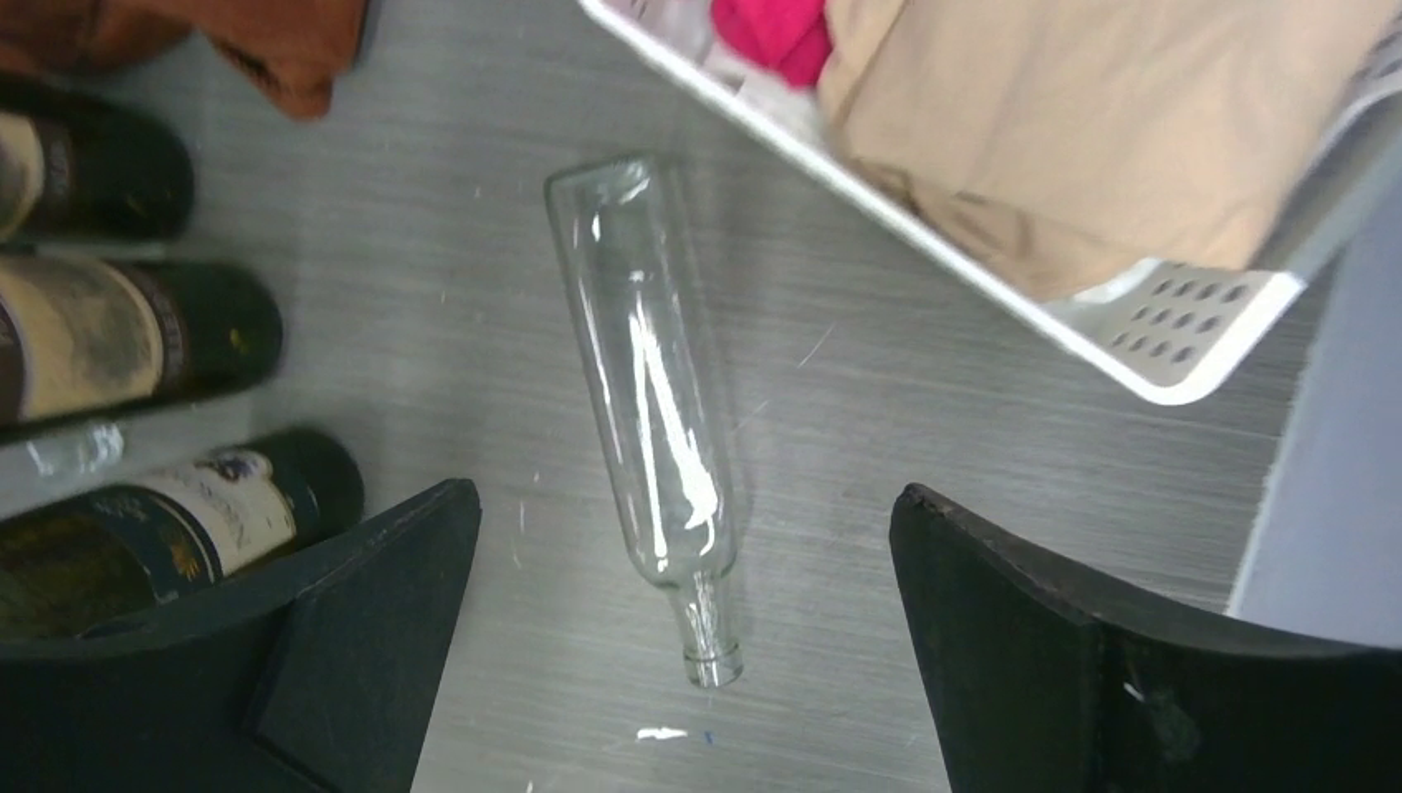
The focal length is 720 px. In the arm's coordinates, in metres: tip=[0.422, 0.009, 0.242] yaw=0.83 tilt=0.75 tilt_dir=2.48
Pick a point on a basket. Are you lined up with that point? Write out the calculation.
Basket: at (1171, 334)
Spot straight below the gripper: (716, 384)
Offset right in the picture ≈ 0.192 m
Offset up in the picture ≈ 0.028 m
Picture right, in the arm's axes = (cos(yaw), sin(yaw)) = (cos(0.83), sin(0.83)) = (0.675, 0.738)
Picture up, in the arm's axes = (-sin(yaw), cos(yaw)) = (-0.738, 0.675)
Move = offset right × picture right + offset up × picture up = 0.192 × (0.675, 0.738) + 0.028 × (-0.738, 0.675) = (0.109, 0.161) m
New position = tip + move = (0.422, 0.009) + (0.109, 0.161) = (0.531, 0.170) m
Distance to move = √(0.109² + 0.161²) = 0.194 m
Lined up (within 0.02 m)? 0.194 ≥ 0.02, so no
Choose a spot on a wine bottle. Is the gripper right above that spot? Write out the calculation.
Wine bottle: at (124, 334)
Spot straight below the gripper: (716, 384)
Offset right in the picture ≈ -0.238 m
Offset up in the picture ≈ 0.029 m
Picture right, in the arm's axes = (cos(yaw), sin(yaw)) = (cos(0.83), sin(0.83)) = (0.675, 0.738)
Picture up, in the arm's axes = (-sin(yaw), cos(yaw)) = (-0.738, 0.675)
Move = offset right × picture right + offset up × picture up = -0.238 × (0.675, 0.738) + 0.029 × (-0.738, 0.675) = (-0.182, -0.156) m
New position = tip + move = (0.422, 0.009) + (-0.182, -0.156) = (0.240, -0.147) m
Distance to move = √((-0.182)² + (-0.156)²) = 0.240 m
Lined up (within 0.02 m)? 0.240 ≥ 0.02, so no
